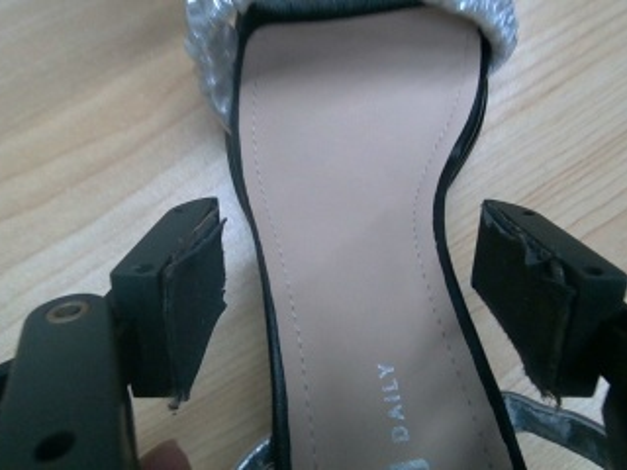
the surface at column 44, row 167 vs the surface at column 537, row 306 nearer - the surface at column 537, row 306
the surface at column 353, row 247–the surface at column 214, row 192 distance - 55 millimeters
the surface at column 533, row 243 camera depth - 83 millimeters
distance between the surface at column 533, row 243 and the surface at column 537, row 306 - 12 millimeters
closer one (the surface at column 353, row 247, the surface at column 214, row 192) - the surface at column 353, row 247
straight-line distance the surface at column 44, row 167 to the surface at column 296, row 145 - 84 millimeters
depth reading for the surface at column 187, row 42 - 114 millimeters
